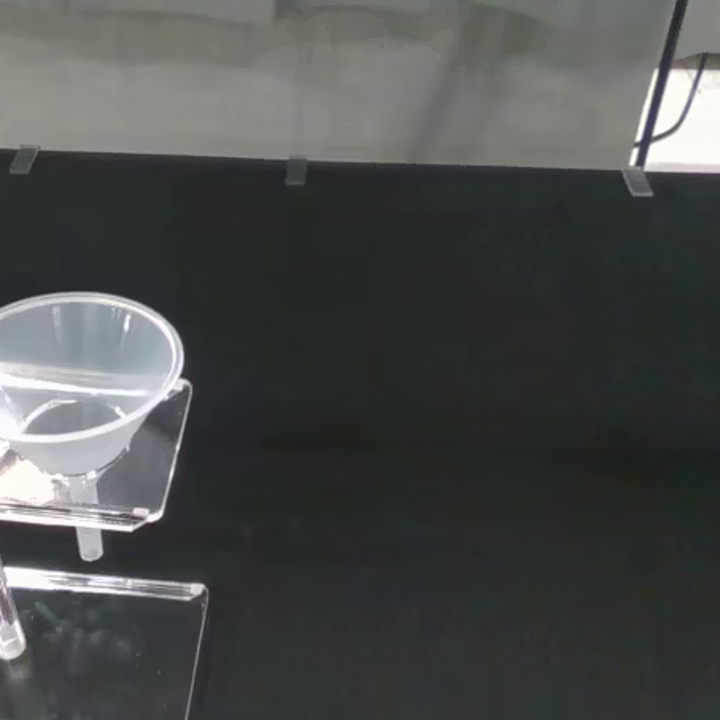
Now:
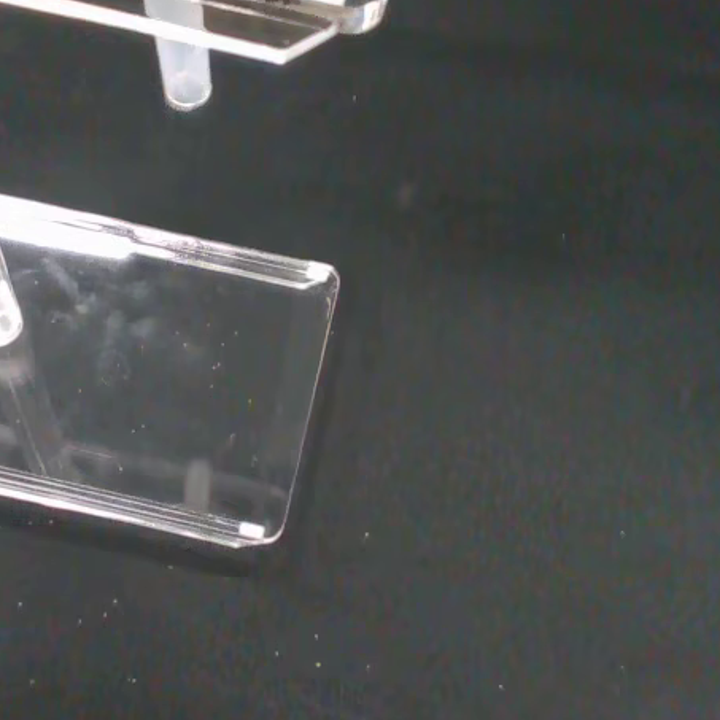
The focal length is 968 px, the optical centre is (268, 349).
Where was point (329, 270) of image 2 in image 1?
[202, 587]
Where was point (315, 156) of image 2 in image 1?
[192, 518]
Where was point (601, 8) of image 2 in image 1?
[358, 406]
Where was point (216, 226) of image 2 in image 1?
[136, 568]
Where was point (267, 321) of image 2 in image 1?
[168, 623]
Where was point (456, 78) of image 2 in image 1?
[274, 459]
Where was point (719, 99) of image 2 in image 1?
[428, 454]
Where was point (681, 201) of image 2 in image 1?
[406, 520]
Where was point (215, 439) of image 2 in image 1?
[140, 698]
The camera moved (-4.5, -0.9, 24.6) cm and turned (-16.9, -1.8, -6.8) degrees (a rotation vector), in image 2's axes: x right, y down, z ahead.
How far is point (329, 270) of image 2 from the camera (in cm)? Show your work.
Same point in image 1: (202, 587)
Lens distortion: small
Corrected for the turn = (202, 587) rotated by (16.9, 1.8, 6.8) degrees = (224, 290)
Disparity in x = 224 − 329 = -105 px
Pixels from centre = 224 − 268 = -44 px
Depth = (focal length × move right − pixels from centre × move ahead) ÷ disparity = (968 × (-4.5) − (-44) × 24.6) ÷ (-105) = (-4356 − (-1082.4)) ÷ (-105) = -3273.6 ÷ (-105) = 31.2 cm
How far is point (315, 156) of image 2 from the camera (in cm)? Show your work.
Same point in image 1: (192, 518)
Lens distortion: small
Corrected for the turn = (192, 518) rotated by (16.9, 1.8, 6.8) degrees = (221, 222)
Disparity in x = 221 − 315 = -94 px
Pixels from centre = 221 − 268 = -47 px
Depth = (focal length × move right − pixels from centre × move ahead) ÷ disparity = (968 × (-4.5) − (-47) × 24.6) ÷ (-94) = (-4356 − (-1156.2)) ÷ (-94) = -3199.8 ÷ (-94) = 34.0 cm
